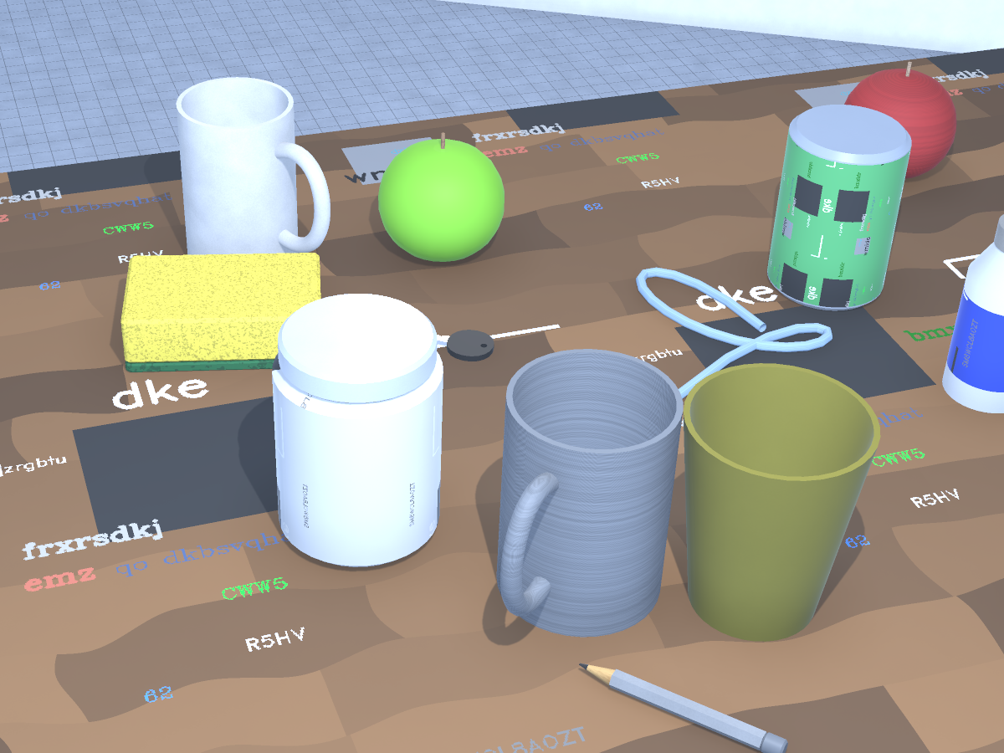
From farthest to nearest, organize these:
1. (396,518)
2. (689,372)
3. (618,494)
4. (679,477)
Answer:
(689,372)
(679,477)
(396,518)
(618,494)

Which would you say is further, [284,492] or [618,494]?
[284,492]

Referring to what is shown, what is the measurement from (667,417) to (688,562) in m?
0.075

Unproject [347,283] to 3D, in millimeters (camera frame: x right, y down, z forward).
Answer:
(-97, -59, 1076)

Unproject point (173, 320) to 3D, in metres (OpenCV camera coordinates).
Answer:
(-0.186, -0.032, 0.971)

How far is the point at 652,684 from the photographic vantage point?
0.789m

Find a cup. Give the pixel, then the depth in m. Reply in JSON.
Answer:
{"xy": [763, 518], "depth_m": 0.771}

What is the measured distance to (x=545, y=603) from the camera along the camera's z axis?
818 mm

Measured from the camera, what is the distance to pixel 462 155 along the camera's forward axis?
1067mm

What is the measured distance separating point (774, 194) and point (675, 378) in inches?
9.59

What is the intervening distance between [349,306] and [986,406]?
0.388 m

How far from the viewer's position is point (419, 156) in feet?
3.495

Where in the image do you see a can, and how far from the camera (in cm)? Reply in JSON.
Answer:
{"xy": [837, 206], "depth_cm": 102.6}

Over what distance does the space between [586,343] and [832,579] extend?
237mm

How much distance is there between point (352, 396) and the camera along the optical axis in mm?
795

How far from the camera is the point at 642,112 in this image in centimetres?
128.9

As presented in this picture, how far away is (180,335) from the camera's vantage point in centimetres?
97.6

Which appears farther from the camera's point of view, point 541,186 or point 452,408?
point 541,186

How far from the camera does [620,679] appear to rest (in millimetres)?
791
